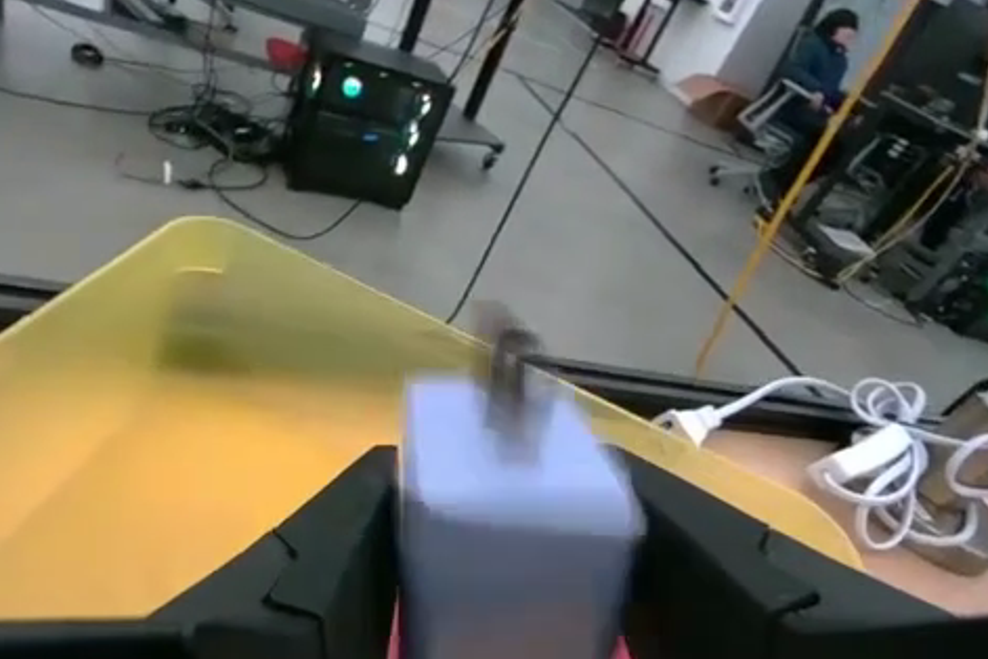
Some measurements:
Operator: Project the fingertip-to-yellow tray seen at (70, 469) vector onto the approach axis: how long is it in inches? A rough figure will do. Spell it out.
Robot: Four inches.
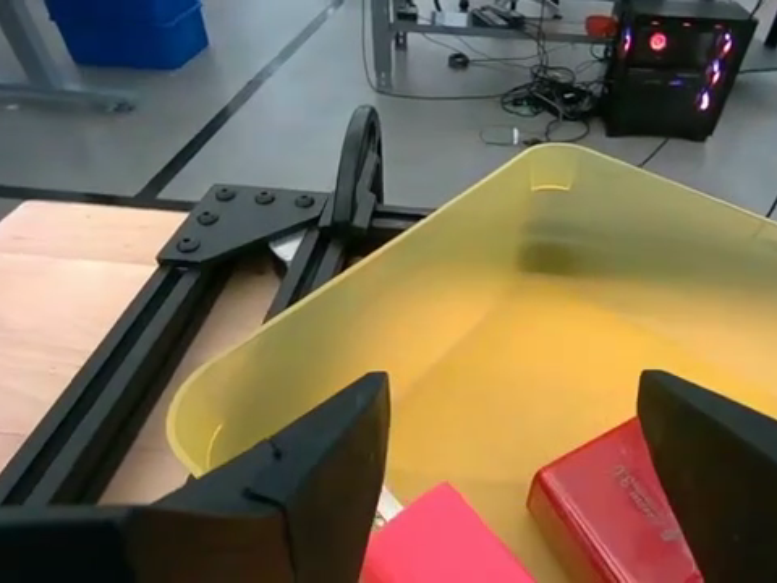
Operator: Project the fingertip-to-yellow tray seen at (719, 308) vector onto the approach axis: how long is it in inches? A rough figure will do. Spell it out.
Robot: Four inches.
